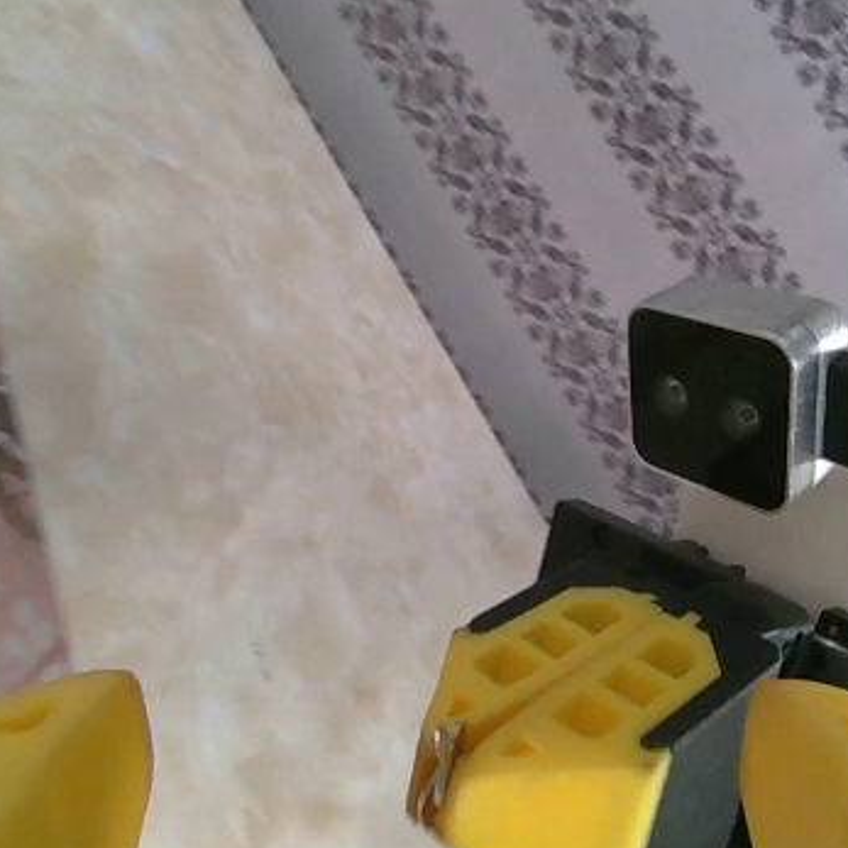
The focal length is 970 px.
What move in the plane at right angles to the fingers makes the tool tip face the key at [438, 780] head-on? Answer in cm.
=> left: 0.1 cm, then down: 6.2 cm
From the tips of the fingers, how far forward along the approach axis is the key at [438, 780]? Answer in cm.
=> 4.7 cm
